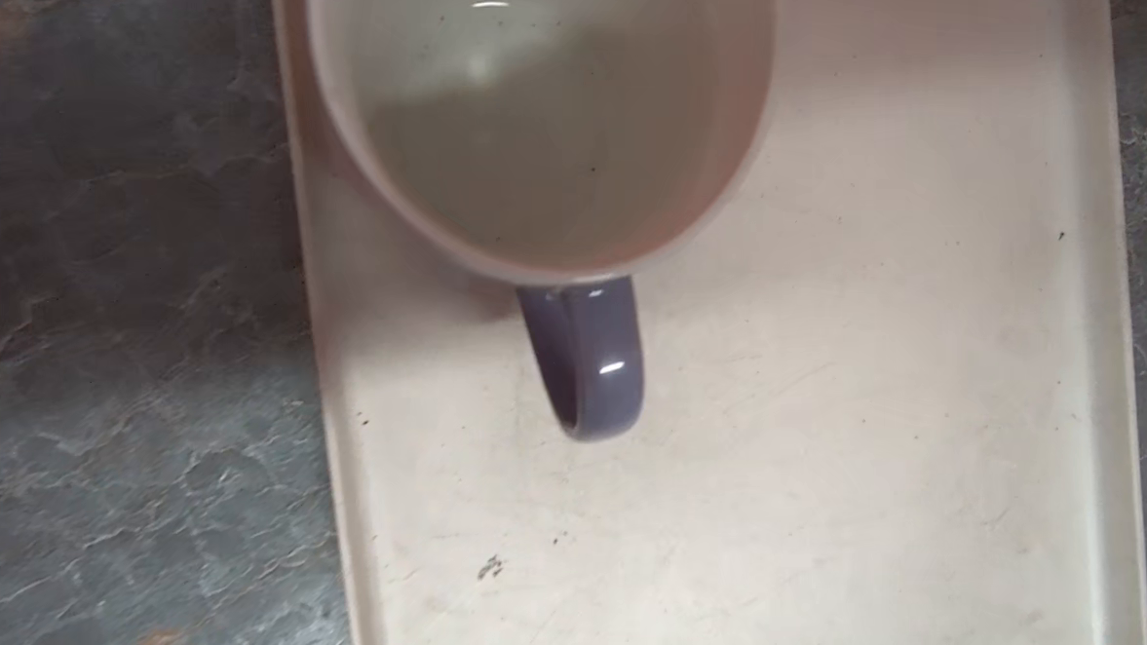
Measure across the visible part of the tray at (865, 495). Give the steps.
Actual size ~ 27.5 cm
Edge pixels: (314, 339), (1125, 282)
Apparent size = sqrt((1125 - 314)**2 + (339 - 282)**2) = 813 px
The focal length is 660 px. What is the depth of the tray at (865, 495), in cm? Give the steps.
Distance from the camera = focal length * actual size / apparent size = 660 * 27.5 / 813 = 22.3 cm
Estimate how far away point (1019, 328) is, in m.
0.23
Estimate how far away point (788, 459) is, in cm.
22.0
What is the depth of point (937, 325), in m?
0.23
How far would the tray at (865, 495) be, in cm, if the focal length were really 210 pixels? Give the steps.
Distance from the camera = focal length * actual size / apparent size = 210 * 27.5 / 813 = 7.1 cm
